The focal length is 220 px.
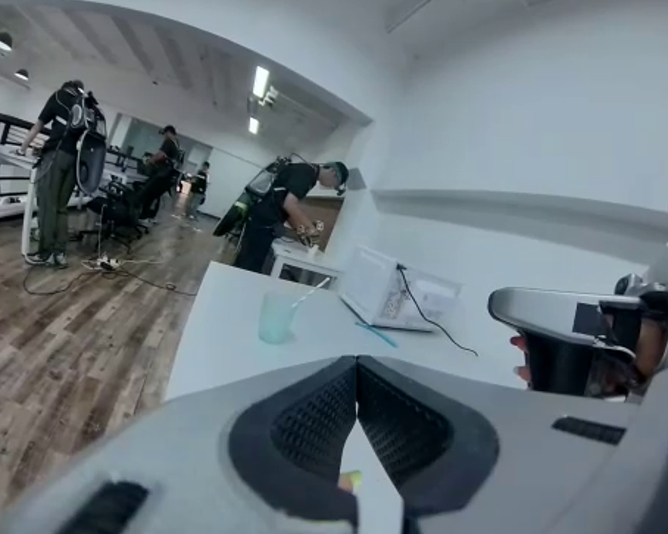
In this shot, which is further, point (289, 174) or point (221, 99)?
point (221, 99)

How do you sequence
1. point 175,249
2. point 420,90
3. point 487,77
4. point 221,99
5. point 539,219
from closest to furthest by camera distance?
1. point 539,219
2. point 487,77
3. point 420,90
4. point 175,249
5. point 221,99

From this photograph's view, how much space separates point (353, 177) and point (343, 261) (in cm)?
78.7

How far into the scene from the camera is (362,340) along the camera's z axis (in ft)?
2.155

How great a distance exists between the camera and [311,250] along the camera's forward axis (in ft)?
6.155

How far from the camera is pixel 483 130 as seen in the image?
3.239 ft

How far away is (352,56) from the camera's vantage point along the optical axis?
4.988ft

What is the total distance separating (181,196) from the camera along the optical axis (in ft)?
16.240

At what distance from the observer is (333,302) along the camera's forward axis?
2.986 ft

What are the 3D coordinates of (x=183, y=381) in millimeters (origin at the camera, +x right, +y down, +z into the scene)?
(-225, 173, 284)

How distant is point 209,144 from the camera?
483.9 centimetres

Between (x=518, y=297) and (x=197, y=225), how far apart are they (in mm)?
5657

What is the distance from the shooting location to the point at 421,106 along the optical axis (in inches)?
59.74

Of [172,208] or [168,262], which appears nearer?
[168,262]

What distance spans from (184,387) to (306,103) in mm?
4120

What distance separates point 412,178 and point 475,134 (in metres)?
0.518

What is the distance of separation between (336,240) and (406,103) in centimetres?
150.6

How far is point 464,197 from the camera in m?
1.141

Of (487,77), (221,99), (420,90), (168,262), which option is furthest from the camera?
(221,99)

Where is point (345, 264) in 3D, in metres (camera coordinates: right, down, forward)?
(0.096, -0.025, 1.950)

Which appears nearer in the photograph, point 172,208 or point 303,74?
point 303,74

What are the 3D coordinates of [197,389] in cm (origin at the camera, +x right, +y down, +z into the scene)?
(-20.2, 18.1, 28.5)

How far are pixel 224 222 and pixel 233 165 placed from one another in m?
4.135
